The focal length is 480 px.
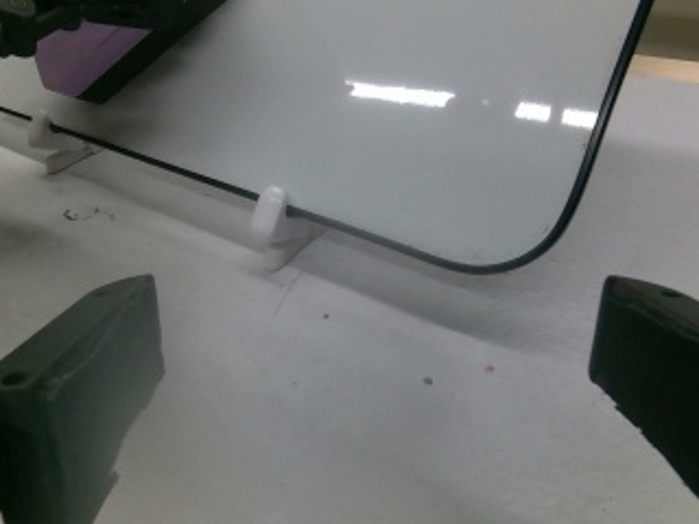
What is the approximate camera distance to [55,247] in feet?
0.733

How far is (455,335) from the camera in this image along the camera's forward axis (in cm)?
17.7

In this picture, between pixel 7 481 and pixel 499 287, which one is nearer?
pixel 7 481

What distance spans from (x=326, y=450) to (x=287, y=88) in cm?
13.9

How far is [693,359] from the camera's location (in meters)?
0.073

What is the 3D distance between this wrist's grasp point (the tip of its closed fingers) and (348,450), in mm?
62

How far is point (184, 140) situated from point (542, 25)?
153 millimetres

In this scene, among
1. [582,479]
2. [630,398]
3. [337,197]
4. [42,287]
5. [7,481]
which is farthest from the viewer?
[42,287]

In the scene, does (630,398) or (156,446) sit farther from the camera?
(156,446)

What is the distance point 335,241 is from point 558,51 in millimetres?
114

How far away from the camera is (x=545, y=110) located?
15.4 cm

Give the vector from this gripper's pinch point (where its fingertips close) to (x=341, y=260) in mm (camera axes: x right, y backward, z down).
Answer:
(-8, -96, -7)

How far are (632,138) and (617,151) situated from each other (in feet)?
0.062

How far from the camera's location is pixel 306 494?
0.452ft

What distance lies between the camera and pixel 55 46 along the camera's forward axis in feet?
0.712

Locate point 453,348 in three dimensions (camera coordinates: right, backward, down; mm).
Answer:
(37, -173, 31)

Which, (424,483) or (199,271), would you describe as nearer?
(424,483)

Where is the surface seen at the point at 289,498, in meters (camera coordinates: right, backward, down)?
(-0.018, -0.137, 0.069)

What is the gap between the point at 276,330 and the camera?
18.2cm

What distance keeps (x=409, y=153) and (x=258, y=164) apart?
6.5cm

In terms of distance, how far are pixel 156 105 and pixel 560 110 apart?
0.178 m

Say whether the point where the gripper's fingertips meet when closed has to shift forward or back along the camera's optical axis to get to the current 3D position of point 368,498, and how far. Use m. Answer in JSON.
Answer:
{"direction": "forward", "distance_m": 0.024}

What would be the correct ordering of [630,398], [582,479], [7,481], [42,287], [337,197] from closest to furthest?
[7,481], [630,398], [582,479], [337,197], [42,287]

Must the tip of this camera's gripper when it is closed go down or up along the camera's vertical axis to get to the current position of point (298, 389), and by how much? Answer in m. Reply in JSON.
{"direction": "down", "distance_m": 0.037}

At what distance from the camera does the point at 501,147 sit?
0.522ft

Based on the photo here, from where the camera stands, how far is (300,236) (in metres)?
0.209

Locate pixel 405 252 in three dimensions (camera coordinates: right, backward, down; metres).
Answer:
(0.020, -0.173, -0.004)
